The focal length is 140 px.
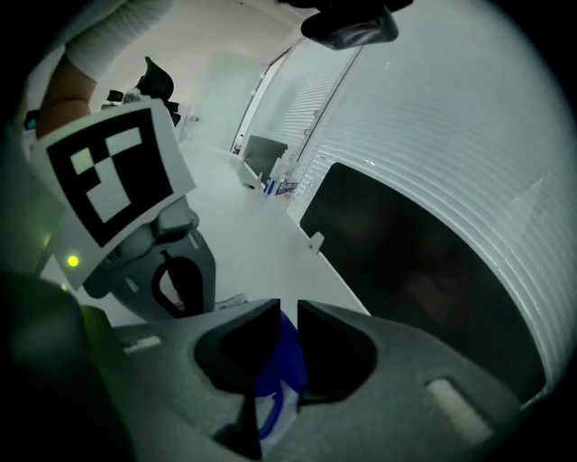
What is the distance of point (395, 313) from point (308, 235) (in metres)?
0.286

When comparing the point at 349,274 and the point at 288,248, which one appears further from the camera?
the point at 288,248

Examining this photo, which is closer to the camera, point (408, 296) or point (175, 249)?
point (175, 249)

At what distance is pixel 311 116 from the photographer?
1.524 feet

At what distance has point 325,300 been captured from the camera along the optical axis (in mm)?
249

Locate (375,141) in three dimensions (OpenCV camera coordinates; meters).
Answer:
(0.217, -0.224, 0.273)

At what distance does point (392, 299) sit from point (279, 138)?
0.817 meters

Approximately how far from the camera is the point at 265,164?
27.28 inches

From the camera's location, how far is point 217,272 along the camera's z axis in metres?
0.206

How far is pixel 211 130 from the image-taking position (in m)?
1.615

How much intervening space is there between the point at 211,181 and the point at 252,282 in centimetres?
45.8

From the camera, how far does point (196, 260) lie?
0.362ft

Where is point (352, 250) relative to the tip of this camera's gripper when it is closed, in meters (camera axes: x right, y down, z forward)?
(0.149, -0.007, 0.180)

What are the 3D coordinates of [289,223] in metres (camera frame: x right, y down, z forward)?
(0.001, -0.023, 0.462)

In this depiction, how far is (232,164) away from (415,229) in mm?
985

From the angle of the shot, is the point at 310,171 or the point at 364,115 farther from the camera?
the point at 310,171

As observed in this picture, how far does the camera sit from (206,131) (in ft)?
5.258

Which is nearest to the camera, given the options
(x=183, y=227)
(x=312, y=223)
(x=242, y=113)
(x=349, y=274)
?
(x=183, y=227)

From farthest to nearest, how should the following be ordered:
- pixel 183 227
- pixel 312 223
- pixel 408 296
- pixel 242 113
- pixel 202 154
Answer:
1. pixel 242 113
2. pixel 202 154
3. pixel 312 223
4. pixel 408 296
5. pixel 183 227

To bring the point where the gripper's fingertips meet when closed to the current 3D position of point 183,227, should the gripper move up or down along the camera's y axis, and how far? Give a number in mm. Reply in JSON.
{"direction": "up", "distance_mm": 54}

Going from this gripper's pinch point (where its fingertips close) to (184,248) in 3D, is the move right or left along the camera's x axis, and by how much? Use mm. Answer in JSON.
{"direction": "left", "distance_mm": 84}

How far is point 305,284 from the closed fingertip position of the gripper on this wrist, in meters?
0.175

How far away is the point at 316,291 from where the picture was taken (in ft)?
0.863

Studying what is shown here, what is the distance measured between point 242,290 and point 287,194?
1.011 ft

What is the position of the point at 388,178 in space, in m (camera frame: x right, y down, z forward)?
(0.219, -0.115, 0.252)

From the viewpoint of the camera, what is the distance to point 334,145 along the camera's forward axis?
379mm

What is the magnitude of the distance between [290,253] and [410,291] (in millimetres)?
264
